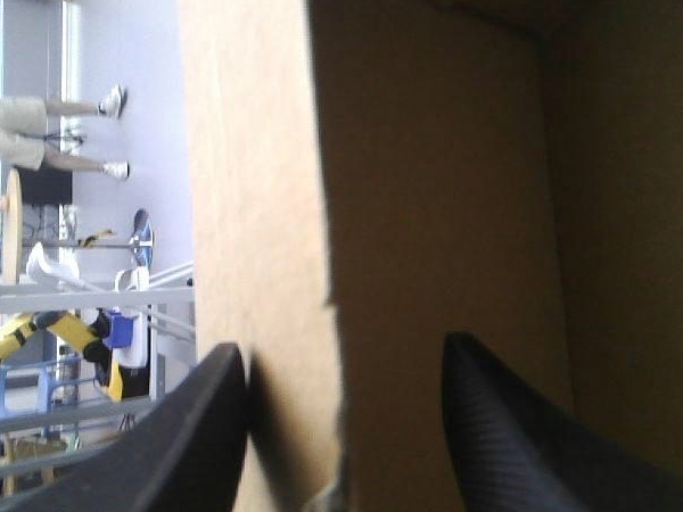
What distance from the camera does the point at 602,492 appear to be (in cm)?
6.5

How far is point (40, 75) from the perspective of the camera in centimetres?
382.9

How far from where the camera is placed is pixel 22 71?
147.42 inches

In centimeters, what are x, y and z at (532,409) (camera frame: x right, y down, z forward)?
(2.9, 2.3, 8.7)

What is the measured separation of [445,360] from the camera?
115 millimetres

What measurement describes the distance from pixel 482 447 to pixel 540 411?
13 millimetres

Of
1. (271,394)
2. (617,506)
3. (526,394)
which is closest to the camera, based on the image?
(617,506)

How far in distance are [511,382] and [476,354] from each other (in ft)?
0.04

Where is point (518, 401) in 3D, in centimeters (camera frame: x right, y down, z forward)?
(2.8, 2.3, 8.9)

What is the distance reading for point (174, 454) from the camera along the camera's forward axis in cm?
7.7

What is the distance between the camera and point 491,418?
0.09m

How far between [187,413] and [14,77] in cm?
437.6

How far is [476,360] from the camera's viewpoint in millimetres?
103

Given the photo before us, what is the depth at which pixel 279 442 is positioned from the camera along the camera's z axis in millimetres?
114

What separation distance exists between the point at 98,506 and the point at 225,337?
0.254ft

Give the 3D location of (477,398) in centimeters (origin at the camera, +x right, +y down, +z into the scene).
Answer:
(2.3, 2.4, 9.6)

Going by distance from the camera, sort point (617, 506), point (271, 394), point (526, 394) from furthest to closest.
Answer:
point (271, 394) > point (526, 394) > point (617, 506)

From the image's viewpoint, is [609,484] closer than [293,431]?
Yes

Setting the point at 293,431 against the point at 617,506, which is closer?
the point at 617,506

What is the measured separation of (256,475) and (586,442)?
7.2 centimetres

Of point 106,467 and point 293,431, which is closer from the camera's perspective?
point 106,467

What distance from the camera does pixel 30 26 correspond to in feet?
12.42
